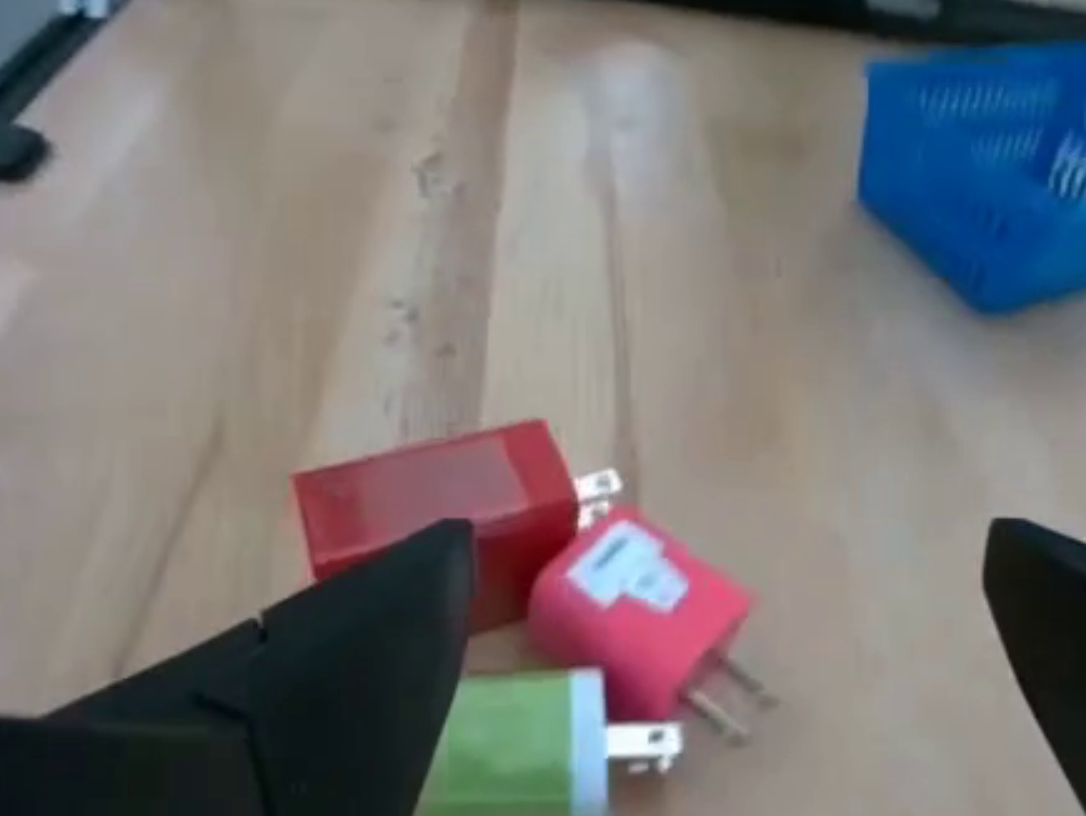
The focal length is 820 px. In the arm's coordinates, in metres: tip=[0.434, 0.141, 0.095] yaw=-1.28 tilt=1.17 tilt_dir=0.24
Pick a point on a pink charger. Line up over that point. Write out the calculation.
Pink charger: pixel (641, 599)
Going straight down, the gripper lands at: (659, 780)
Gap right in the image ≈ -0.006 m
Gap up in the image ≈ 0.029 m
Image right, in the arm's axes = (cos(yaw), sin(yaw)) = (cos(-1.28), sin(-1.28)) = (0.287, -0.958)
Image up, in the arm's axes = (-sin(yaw), cos(yaw)) = (0.958, 0.287)
Move = gap right × image right + gap up × image up = -0.006 × (0.287, -0.958) + 0.029 × (0.958, 0.287) = (0.026, 0.014) m
New position = tip + move = (0.434, 0.141) + (0.026, 0.014) = (0.460, 0.155) m
Length of the move = √(0.026² + 0.014²) = 0.030 m
Already lined up (within 0.02 m)? 0.030 ≥ 0.02, so no
